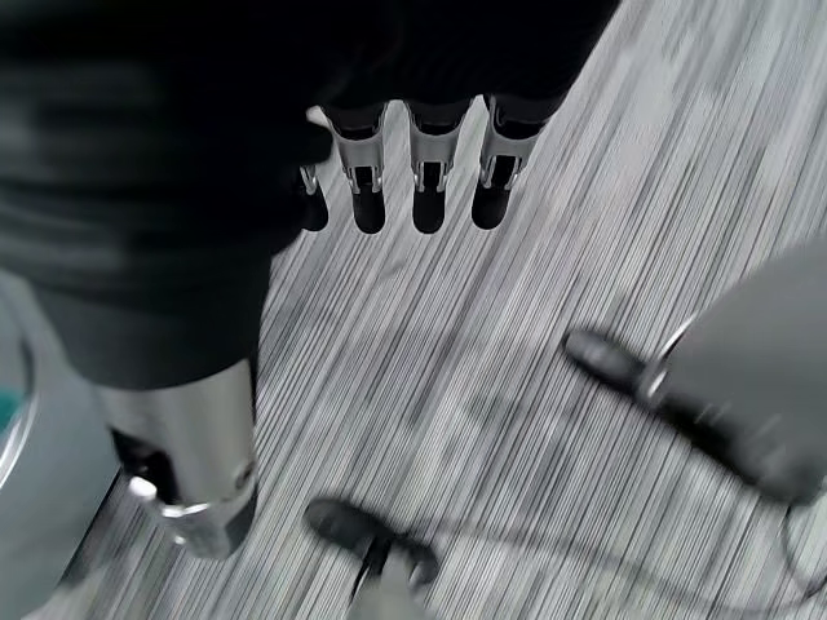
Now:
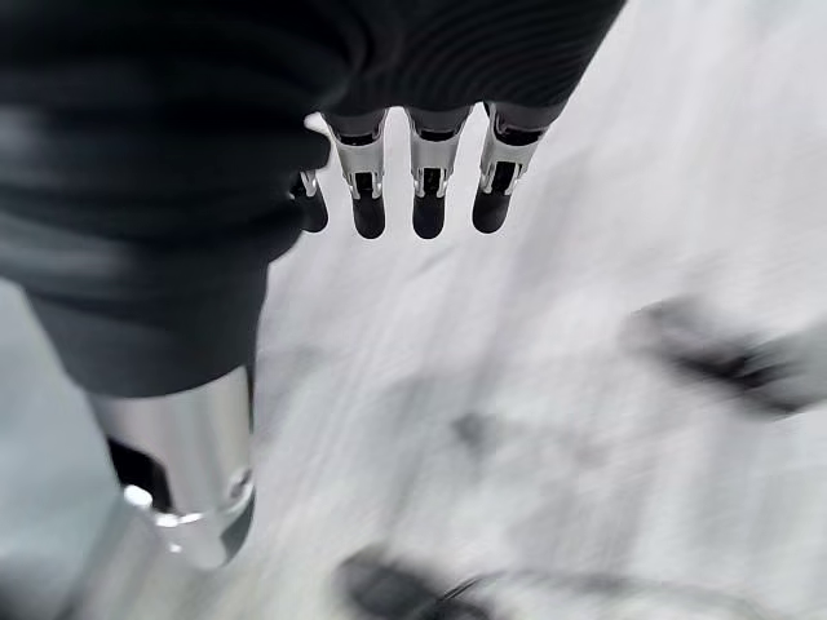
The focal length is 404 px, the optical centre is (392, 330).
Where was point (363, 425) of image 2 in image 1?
[340, 394]
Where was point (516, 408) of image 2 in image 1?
[469, 391]
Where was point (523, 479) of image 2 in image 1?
[468, 449]
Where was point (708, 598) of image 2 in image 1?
[606, 556]
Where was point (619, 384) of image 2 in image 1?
[559, 379]
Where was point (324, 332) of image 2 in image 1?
[313, 312]
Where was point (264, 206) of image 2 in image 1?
on the gripper
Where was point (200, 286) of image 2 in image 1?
on the gripper
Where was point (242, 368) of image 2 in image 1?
on the gripper
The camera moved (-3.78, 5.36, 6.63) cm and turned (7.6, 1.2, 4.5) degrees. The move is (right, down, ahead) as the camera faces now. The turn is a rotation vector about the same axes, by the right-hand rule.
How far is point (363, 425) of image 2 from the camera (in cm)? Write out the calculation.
Match in image 1: (340, 394)
Lens distortion: small
Corrected for the turn = (340, 394) rotated by (-7.6, -1.2, -4.5) degrees = (337, 455)
Parallax in y = 455 - 425 = 30 px
Pixels from centre = 455 - 330 = 125 px
Depth = (focal length * move down - pixels from centre * move ahead) / parallax = (404 * 5.36 - 125 * 6.63) / 30 = (2165.44 - 828.75) / 30 = 1336.69 / 30 = 44.6 cm
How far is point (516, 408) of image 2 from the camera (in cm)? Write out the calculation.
Match in image 1: (469, 391)
Lens distortion: small
Corrected for the turn = (469, 391) rotated by (-7.6, -1.2, -4.5) degrees = (469, 441)
Parallax in x = 469 - 516 = -47 px
Pixels from centre = 469 - 392 = 77 px
Depth = (focal length * move right - pixels from centre * move ahead) / parallax = (404 * (-3.78) - 77 * 6.63) / (-47) = (-1527.12 - 510.51) / (-47) = -2037.63 / (-47) = 43.4 cm
